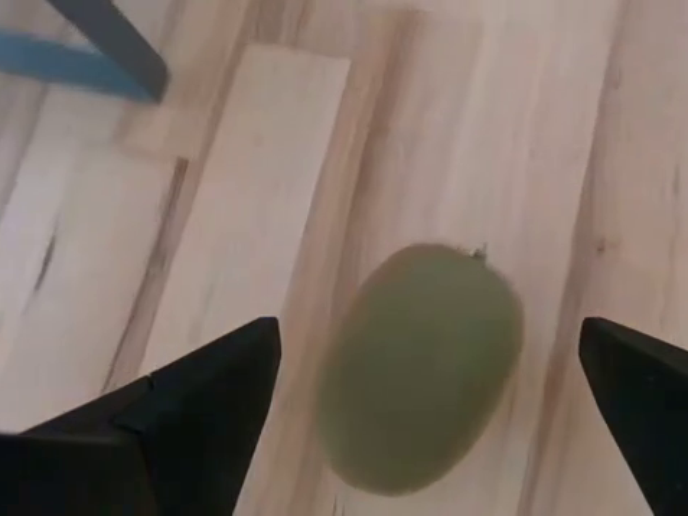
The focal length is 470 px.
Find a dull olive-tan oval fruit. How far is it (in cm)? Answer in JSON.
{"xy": [434, 410], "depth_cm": 12.9}
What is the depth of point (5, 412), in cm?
15.6
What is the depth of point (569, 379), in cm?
15.1
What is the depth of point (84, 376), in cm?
15.7
